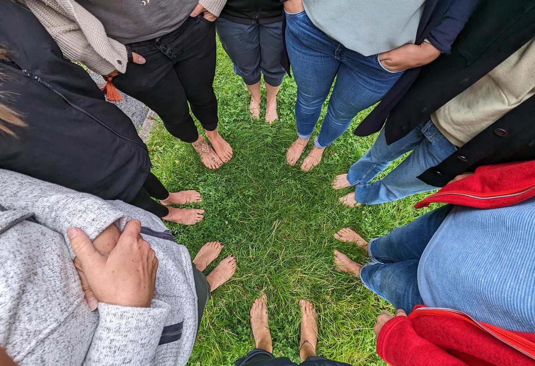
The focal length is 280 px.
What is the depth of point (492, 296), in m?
0.642
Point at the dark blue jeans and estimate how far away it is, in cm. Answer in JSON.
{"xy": [322, 75], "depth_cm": 109.1}
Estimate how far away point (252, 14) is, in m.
1.109
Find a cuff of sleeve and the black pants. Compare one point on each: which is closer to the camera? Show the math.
Cuff of sleeve: at (387, 334), depth ~ 79.4 cm
Black pants: at (176, 76), depth ~ 112.1 cm
Compare the depths: 79.4 < 112.1
Closer to the camera: cuff of sleeve
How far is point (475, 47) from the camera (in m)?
0.718
